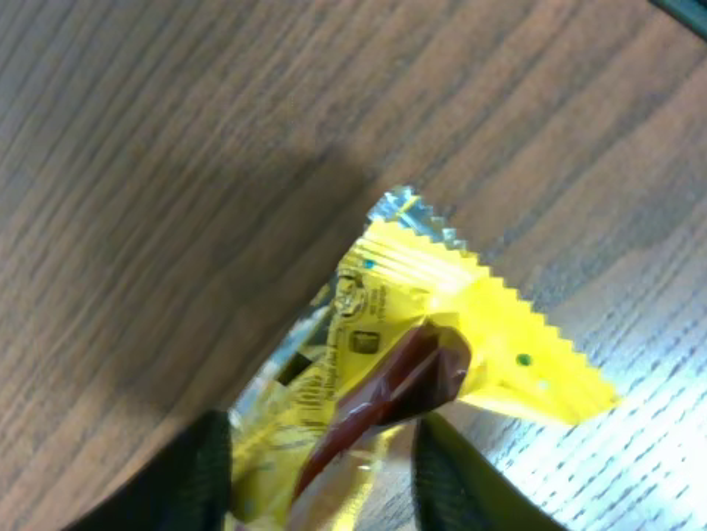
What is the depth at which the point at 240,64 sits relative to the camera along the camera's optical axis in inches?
4.78

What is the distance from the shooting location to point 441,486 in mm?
76

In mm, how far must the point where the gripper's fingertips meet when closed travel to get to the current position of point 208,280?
53

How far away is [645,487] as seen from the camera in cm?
11.7

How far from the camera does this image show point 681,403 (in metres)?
0.115

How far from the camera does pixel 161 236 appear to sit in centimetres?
12.7

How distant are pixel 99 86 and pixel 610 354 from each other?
0.148 meters

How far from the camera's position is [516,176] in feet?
0.379

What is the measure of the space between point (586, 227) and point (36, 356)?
153 millimetres

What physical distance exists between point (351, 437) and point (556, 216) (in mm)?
70

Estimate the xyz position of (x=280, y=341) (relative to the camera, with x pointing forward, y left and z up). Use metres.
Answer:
(0.125, 0.019, -0.020)

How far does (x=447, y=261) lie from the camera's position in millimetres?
87

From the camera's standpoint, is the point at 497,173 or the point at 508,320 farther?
the point at 497,173

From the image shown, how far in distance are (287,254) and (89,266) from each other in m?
0.059

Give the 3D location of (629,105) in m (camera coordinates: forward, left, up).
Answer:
(0.112, -0.062, 0.036)

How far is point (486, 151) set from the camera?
0.116 m

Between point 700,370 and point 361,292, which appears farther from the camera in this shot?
point 700,370

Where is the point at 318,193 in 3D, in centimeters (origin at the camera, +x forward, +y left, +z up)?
(12.1, 0.9, 1.8)

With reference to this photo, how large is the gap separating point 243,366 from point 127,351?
1.37 inches

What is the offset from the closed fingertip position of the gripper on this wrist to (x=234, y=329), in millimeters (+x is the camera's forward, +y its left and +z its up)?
(31, 24, 17)

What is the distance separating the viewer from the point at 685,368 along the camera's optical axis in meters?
0.114

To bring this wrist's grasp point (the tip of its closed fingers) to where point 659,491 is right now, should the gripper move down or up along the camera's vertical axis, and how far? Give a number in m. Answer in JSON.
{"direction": "down", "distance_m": 0.019}

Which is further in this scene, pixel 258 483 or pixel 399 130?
pixel 399 130

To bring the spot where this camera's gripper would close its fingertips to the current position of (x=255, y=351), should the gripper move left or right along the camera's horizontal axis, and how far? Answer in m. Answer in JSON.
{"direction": "left", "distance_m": 0.018}

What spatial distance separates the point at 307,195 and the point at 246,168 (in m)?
0.018
